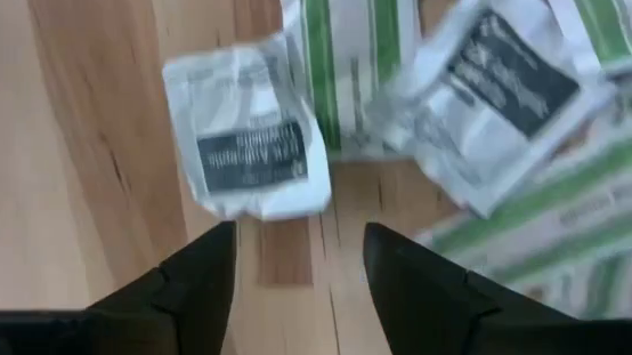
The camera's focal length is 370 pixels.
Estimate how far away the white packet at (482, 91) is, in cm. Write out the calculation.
Physical size: about 5.1 cm
Opposite edges: (431, 38), (547, 159)
Size in pixels = sqrt((547 - 431)^2 + (159 - 38)^2) = 168 px
Depth = focal length * physical size / size in pixels = 370 * 5.1 / 168 = 11.2 cm
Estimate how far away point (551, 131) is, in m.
0.108
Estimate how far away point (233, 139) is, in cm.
12.1
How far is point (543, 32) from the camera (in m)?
0.102
